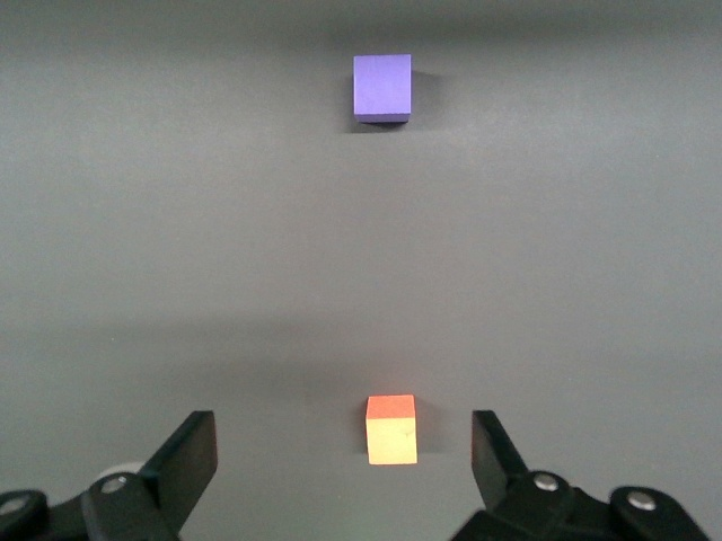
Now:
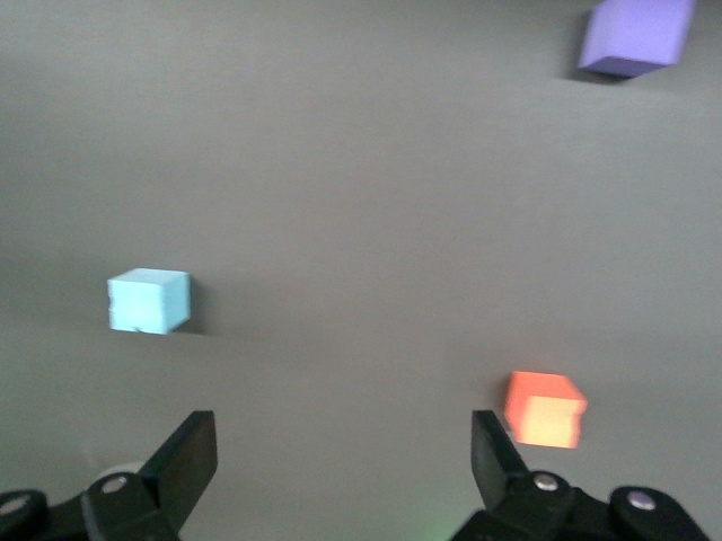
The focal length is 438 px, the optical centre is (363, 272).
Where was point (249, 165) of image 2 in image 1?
[102, 246]
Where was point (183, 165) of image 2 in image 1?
[48, 254]
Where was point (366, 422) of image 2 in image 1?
[247, 459]
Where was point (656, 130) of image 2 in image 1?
[439, 163]
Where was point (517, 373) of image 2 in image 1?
[370, 398]
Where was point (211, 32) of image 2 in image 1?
[50, 142]
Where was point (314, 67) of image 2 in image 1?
[137, 157]
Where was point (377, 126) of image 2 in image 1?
[199, 198]
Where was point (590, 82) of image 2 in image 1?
[371, 132]
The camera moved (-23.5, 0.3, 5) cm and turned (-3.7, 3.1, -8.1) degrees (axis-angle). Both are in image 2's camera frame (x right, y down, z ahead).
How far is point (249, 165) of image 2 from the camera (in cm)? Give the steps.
Match in image 1: (102, 246)
Lens distortion: small
Without the rotation = (102, 246) rotated by (3.7, -3.1, 8.1) degrees = (75, 176)
Parallax in x = 75 − 249 = -174 px
Pixels from centre = 75 − 363 = -288 px
Depth = (focal length × move right − pixels from centre × move ahead) ÷ parallax = (438 × (-23.5) − (-288) × 5) ÷ (-174) = (-10293 − (-1440)) ÷ (-174) = -8853 ÷ (-174) = 50.9 cm
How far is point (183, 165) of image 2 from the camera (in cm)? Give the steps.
Match in image 1: (48, 254)
Lens distortion: small
Without the rotation = (48, 254) rotated by (3.7, -3.1, 8.1) degrees = (16, 176)
Parallax in x = 16 − 183 = -167 px
Pixels from centre = 16 − 363 = -347 px
Depth = (focal length × move right − pixels from centre × move ahead) ÷ parallax = (438 × (-23.5) − (-347) × 5) ÷ (-167) = (-10293 − (-1735)) ÷ (-167) = -8558 ÷ (-167) = 51.2 cm
